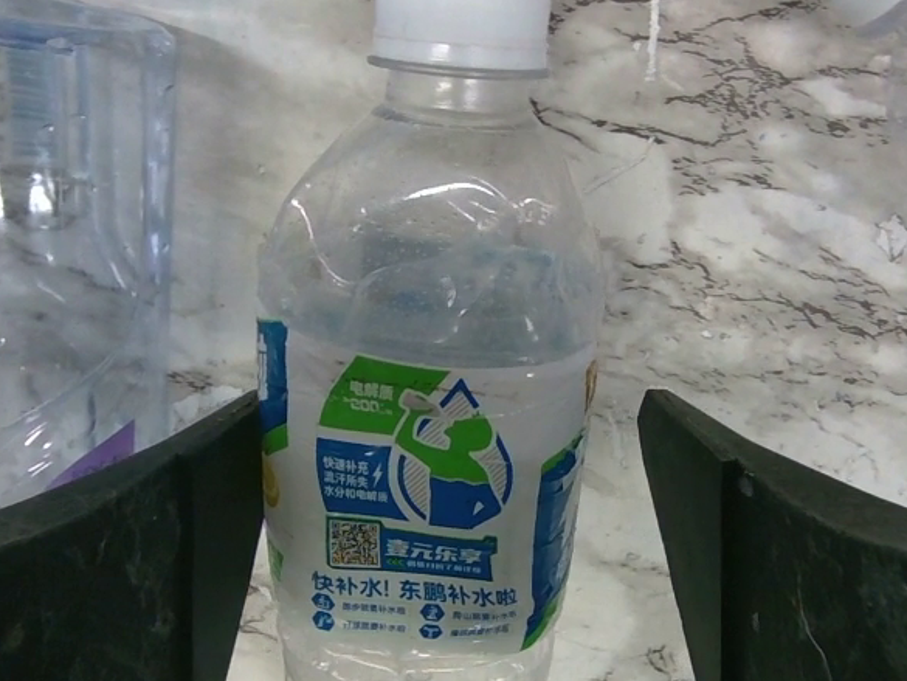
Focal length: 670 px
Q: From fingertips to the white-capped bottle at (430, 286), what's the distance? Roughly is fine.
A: roughly 4 cm
